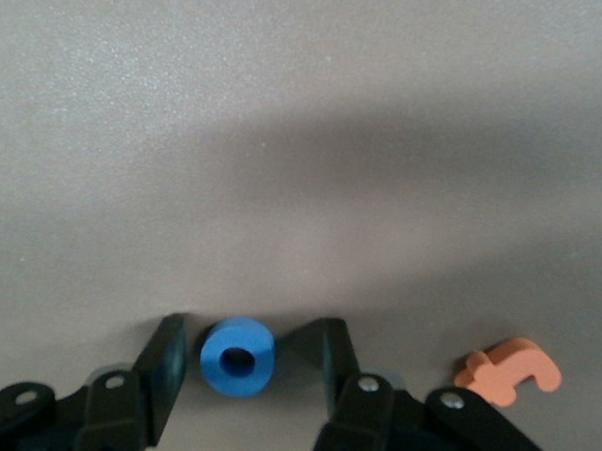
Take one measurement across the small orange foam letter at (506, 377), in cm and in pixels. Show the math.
Physical size ≈ 1.7 cm
Endpoints: (497, 347), (514, 400)
Apparent size = sqrt((514 - 497)^2 + (400 - 347)^2) = 56 px
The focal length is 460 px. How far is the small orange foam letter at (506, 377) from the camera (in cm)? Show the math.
Depth = focal length * physical size / apparent size = 460 * 1.7 / 56 = 14.0 cm
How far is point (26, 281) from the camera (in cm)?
15.7
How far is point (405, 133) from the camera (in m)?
0.144
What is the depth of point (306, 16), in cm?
14.0
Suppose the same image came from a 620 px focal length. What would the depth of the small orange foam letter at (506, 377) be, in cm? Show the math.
Depth = focal length * physical size / apparent size = 620 * 1.7 / 56 = 18.8 cm
